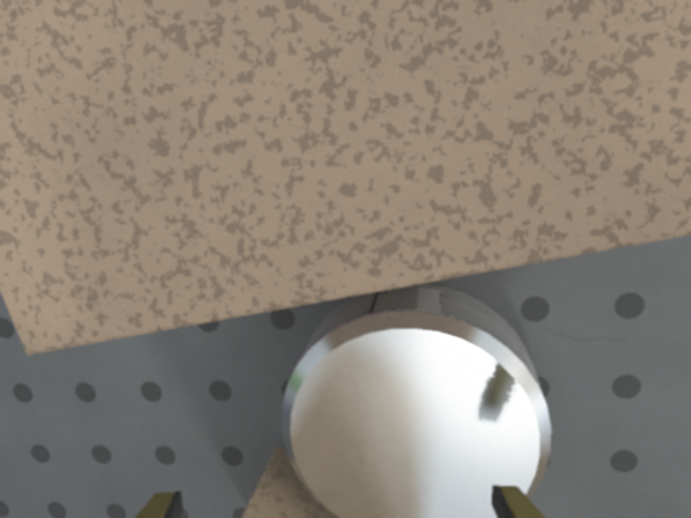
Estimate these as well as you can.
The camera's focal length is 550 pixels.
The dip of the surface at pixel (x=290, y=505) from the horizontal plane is 90 deg.
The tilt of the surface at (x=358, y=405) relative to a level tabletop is 0 deg.
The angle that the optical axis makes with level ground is 71 deg.
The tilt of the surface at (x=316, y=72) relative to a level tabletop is 0 deg.
